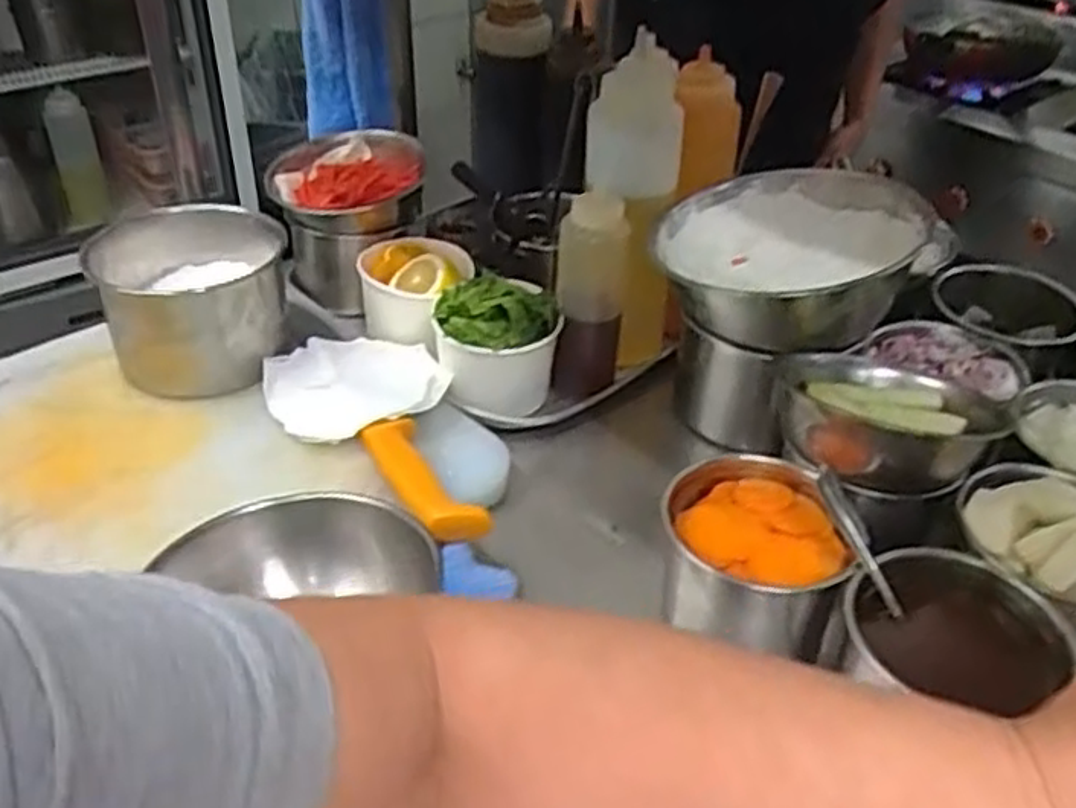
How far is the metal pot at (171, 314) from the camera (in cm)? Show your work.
Opposite edges: (84, 275), (285, 275)
True size ~ 16.3 cm
Size in pixels = 285 - 84 = 201 px
Focal length ~ 940 px
Distance from the camera = focal length * true size / size in pixels = 940 * 16.3 / 201 = 76.2 cm
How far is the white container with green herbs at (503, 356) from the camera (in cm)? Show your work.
Opposite edges: (497, 276), (497, 415)
True size ~ 11.4 cm
Size in pixels = 415 - 276 = 139 px
Distance from the camera = focal length * true size / size in pixels = 940 * 11.4 / 139 = 77.1 cm
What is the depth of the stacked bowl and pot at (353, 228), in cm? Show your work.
Opposite edges: (349, 131), (349, 317)
True size ~ 17.9 cm
Size in pixels = 317 - 131 = 186 px
Distance from the camera = focal length * true size / size in pixels = 940 * 17.9 / 186 = 90.5 cm
